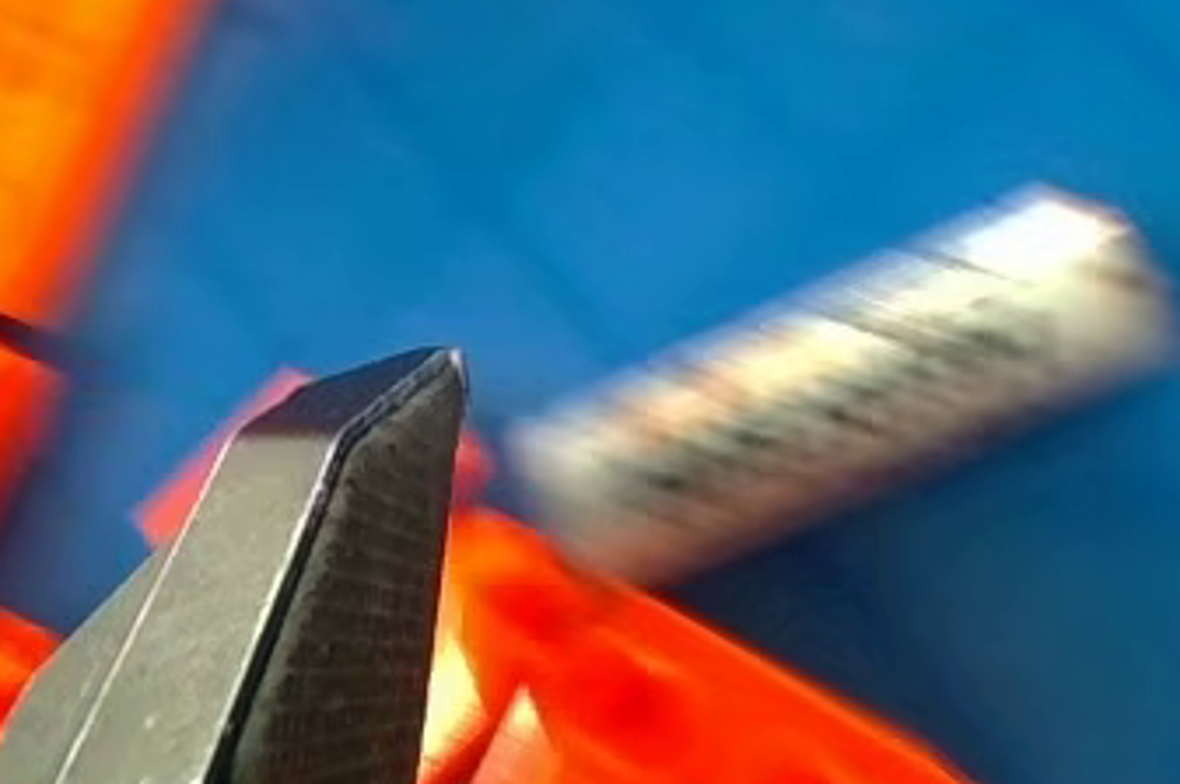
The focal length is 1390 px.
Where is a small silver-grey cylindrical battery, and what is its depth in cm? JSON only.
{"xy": [1024, 306], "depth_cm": 11.4}
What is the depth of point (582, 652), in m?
0.108
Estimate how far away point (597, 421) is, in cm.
12.9
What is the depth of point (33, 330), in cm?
16.4
